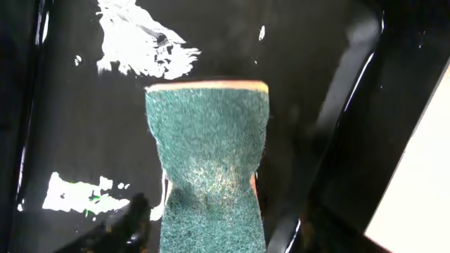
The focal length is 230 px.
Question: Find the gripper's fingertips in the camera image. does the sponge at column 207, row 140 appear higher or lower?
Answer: In the camera image, the sponge at column 207, row 140 appears higher than the gripper's fingertips.

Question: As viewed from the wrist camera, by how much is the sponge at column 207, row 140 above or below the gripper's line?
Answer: Moving 0.022 metres up aligns it.

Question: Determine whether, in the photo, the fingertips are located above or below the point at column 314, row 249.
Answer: In the photo, the fingertips are above the point at column 314, row 249.

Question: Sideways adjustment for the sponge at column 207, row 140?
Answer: Around 0.007 metres to the left.

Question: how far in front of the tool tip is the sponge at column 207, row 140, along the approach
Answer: About 0.018 metres along the axis.

